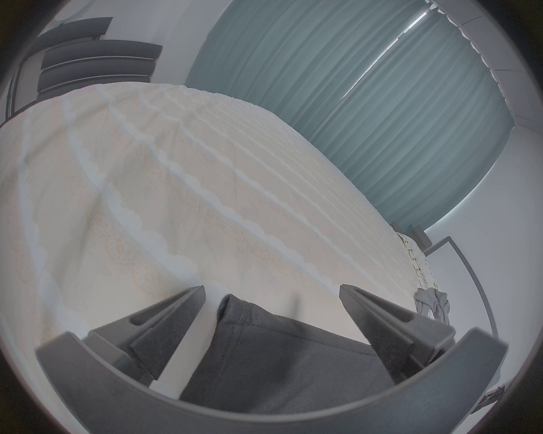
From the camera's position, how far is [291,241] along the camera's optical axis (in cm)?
17.8

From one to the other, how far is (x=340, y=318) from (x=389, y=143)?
4.846 ft

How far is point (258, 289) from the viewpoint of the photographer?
0.378ft

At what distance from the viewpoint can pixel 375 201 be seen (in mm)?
1300

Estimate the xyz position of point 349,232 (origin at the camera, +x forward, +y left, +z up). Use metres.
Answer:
(0.320, -0.188, -0.037)

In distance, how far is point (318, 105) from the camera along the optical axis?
1.05m

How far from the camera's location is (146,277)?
0.07m

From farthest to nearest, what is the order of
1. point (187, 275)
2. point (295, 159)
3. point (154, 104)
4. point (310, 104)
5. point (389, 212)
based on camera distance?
1. point (389, 212)
2. point (310, 104)
3. point (295, 159)
4. point (154, 104)
5. point (187, 275)

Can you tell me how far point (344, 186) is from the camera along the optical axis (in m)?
0.64

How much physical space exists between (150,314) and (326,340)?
141 mm

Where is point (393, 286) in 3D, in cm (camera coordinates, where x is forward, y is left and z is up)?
(31.2, -34.7, -19.6)

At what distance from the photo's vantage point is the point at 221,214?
142mm

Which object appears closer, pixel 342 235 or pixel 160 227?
pixel 160 227

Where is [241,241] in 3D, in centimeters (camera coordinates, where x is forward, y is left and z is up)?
(13.6, 2.7, -2.3)

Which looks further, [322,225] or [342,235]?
[342,235]

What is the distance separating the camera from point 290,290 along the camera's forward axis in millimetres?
132

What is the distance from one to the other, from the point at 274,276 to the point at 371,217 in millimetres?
702

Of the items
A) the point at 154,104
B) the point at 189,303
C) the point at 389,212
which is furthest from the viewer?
the point at 389,212

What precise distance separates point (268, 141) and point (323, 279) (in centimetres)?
37.0

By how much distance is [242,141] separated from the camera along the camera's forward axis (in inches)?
11.14

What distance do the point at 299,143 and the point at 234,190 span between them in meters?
0.59

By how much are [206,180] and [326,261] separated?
0.19 metres

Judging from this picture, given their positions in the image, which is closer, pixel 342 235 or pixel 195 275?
pixel 195 275
